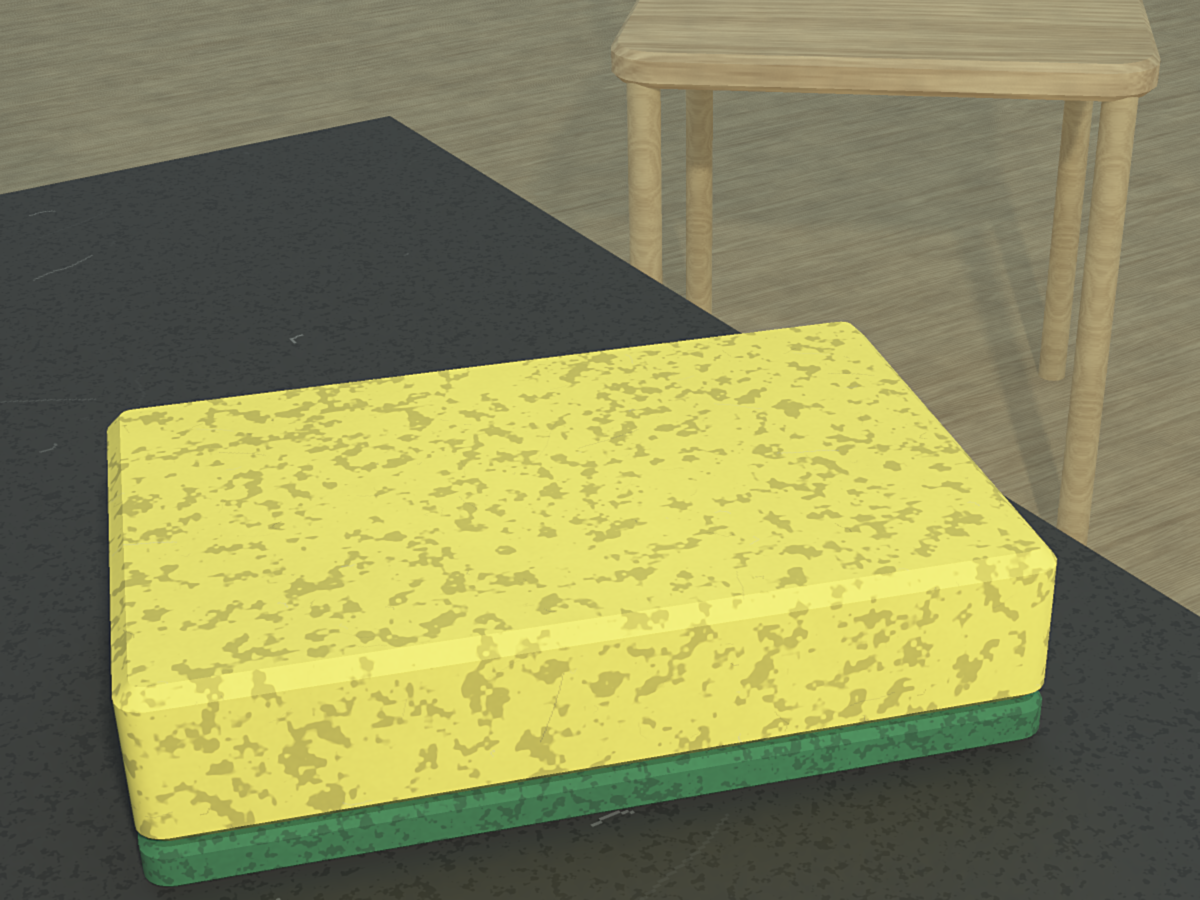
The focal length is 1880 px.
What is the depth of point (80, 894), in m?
0.220
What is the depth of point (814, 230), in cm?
239.7
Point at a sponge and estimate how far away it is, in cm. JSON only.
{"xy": [550, 596], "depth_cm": 22.2}
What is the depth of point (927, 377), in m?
2.021
